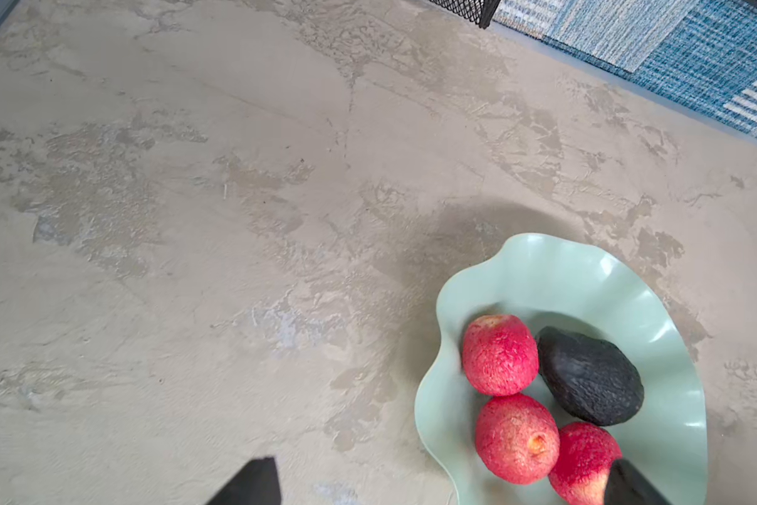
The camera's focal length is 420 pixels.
Which way does the fruit bowl at (551, 281) have to go in the picture to reach the red apple at (514, 430)? Up or down? Return JSON.
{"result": "down"}

If the robot picked up the avocado at (593, 380), which way would it have to carry it in the image to reach the fruit bowl at (551, 281), down or up? Return JSON.
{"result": "up"}

With the gripper fingers opening to 12 cm, is the red apple at (514, 430) too wide to fit between them? Return JSON.
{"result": false}

